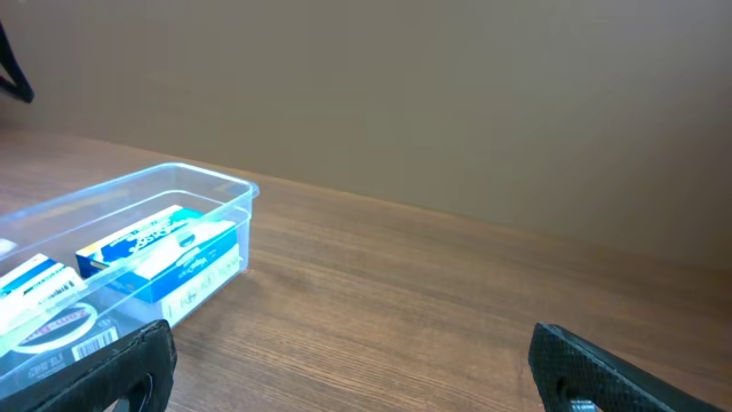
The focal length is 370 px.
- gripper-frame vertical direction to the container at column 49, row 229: Down.
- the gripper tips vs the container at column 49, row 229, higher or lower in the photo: Lower.
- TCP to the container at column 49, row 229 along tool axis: 21.0 cm.
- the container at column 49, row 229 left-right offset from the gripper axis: Left 27.6 cm.
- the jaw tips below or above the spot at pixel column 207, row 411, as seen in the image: Above.
